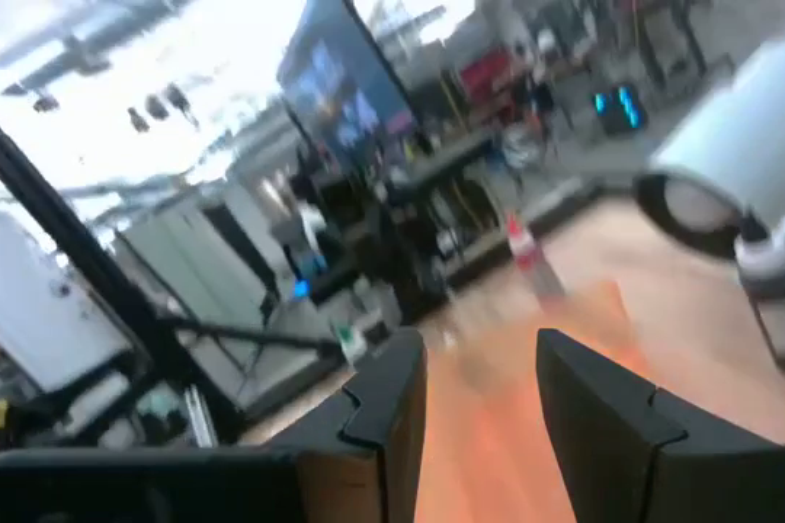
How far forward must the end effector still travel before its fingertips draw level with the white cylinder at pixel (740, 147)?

roughly 24.5 centimeters

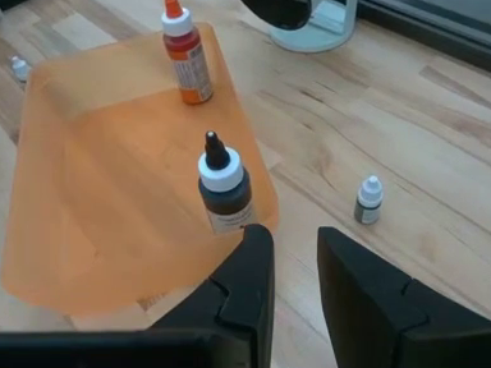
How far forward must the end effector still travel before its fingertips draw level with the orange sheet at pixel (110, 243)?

roughly 21.2 centimeters

